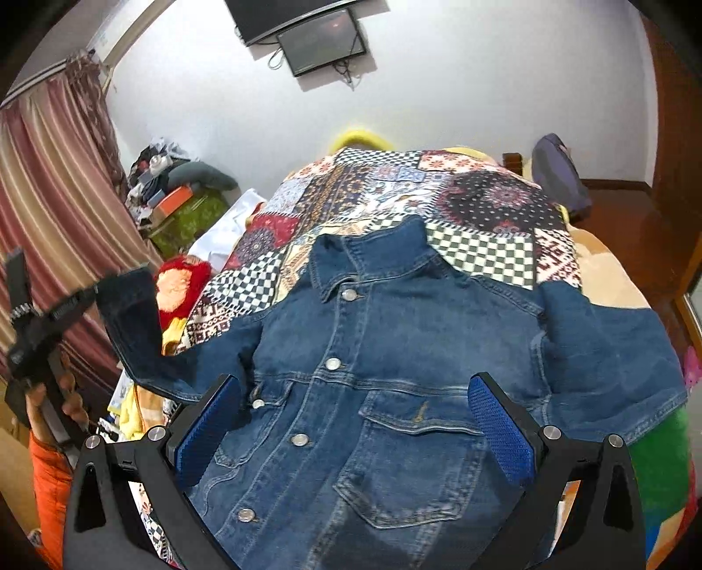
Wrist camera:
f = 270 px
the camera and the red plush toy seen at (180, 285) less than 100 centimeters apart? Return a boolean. true
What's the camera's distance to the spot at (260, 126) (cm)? 132.5 centimeters, roughly.
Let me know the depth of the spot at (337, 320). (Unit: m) That's 0.363 meters.
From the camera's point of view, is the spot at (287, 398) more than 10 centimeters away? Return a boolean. true
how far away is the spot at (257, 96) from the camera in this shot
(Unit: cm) The depth is 117.7 centimeters.
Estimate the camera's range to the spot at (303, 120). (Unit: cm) Roughly 129.2 centimeters from the viewpoint.
